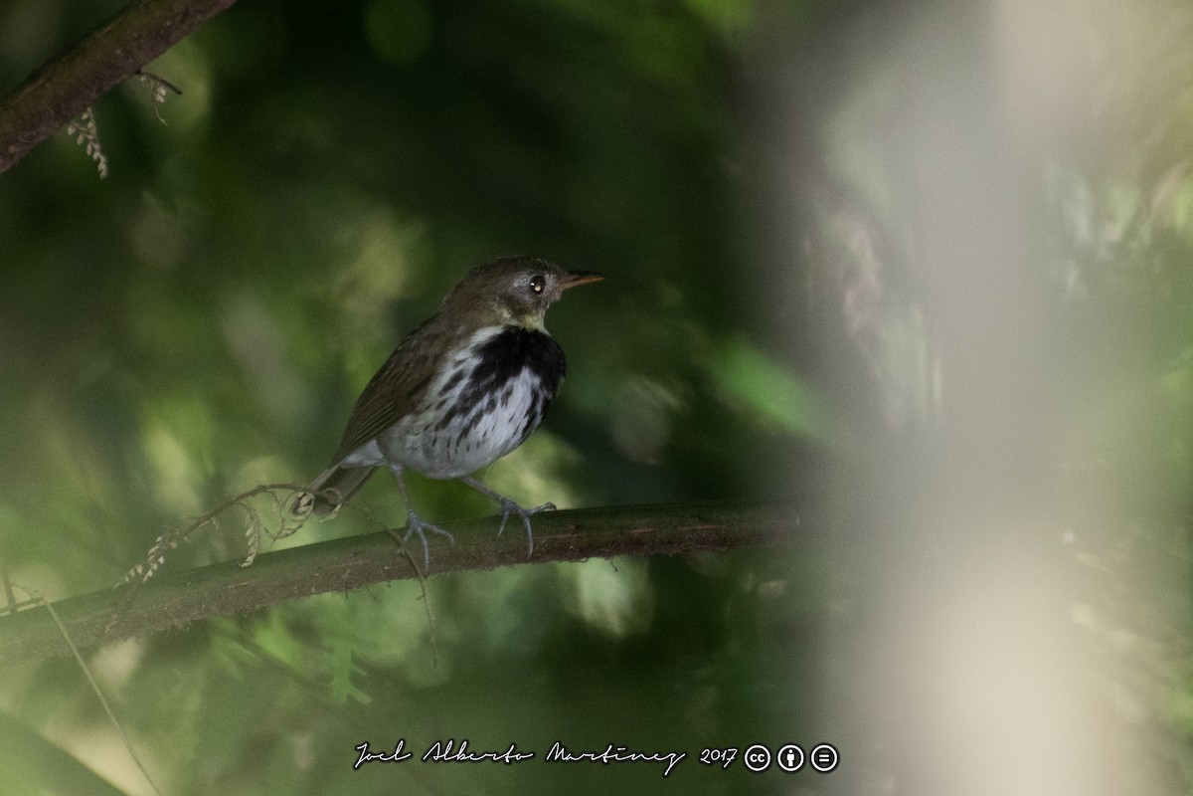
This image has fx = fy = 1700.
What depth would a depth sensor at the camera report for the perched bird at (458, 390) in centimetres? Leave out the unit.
69.2
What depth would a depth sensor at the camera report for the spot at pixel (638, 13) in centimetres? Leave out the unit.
62.2
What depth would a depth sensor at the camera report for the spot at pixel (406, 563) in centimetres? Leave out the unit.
59.0
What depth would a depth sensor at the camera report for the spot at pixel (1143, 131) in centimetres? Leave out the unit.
56.0
